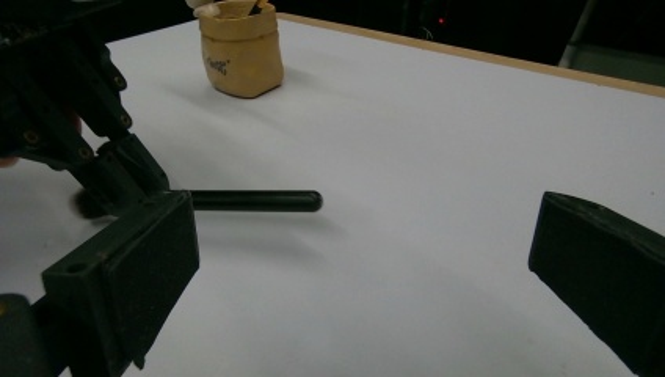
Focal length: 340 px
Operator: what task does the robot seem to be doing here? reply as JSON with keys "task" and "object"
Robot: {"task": "handling or passing an object between grippers", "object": "dark rod"}
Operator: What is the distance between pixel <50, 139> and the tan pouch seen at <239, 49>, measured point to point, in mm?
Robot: 199
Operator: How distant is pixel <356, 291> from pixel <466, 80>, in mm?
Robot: 288
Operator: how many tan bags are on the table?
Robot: There is one tan bag on the table.
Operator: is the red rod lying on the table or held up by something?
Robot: The rod is black, not red; a dark mechanical hand or gripper seems to be holding it.
